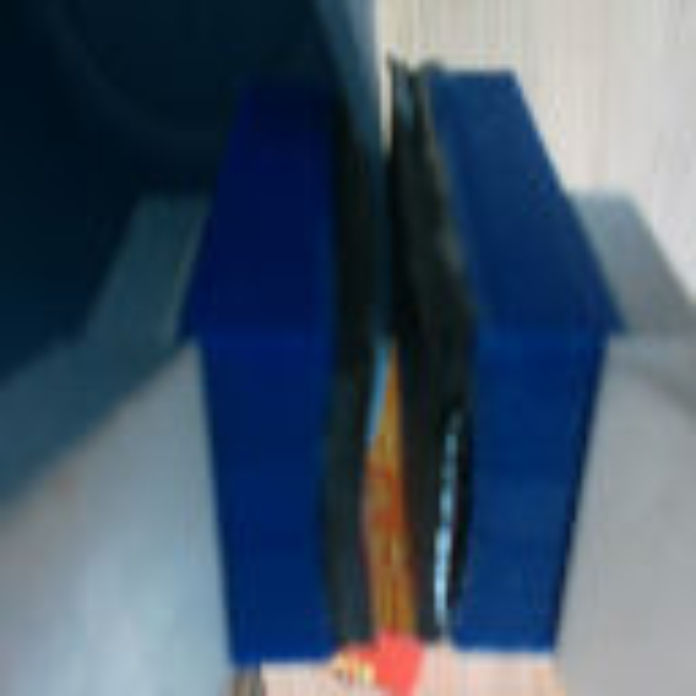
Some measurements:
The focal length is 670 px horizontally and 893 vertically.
<question>Report the depth value at pixel x=410, y=40. Give it in mm. Tell me briefly.</question>
<answer>About 384 mm.</answer>
<question>Report the depth value at pixel x=562, y=35. Give it in mm. Tell me briefly.</question>
<answer>About 371 mm.</answer>
<question>Report the depth value at pixel x=622, y=127. Give it in mm. Tell me briefly.</question>
<answer>About 389 mm.</answer>
<question>Report the depth value at pixel x=666, y=106. Give it in mm. Tell me briefly.</question>
<answer>About 380 mm.</answer>
<question>Report the depth value at pixel x=551, y=95. Give it in mm. Tell me briefly.</question>
<answer>About 387 mm.</answer>
<question>Report the depth value at pixel x=638, y=116. Give it in mm. Tell me briefly.</question>
<answer>About 385 mm.</answer>
